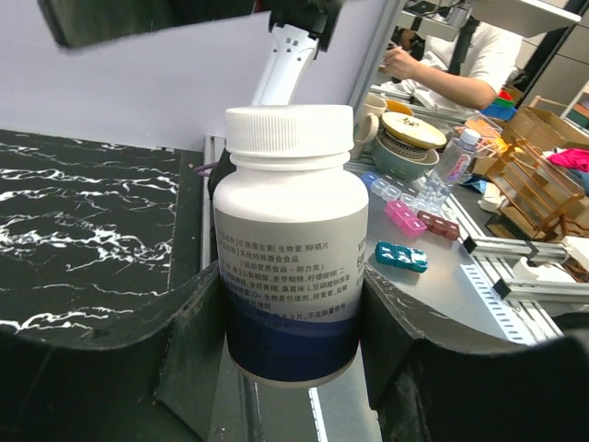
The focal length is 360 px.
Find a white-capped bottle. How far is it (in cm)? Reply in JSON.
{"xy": [290, 239], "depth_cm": 9.8}
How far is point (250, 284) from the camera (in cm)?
10.6
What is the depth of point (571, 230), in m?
2.122
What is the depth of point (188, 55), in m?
0.653
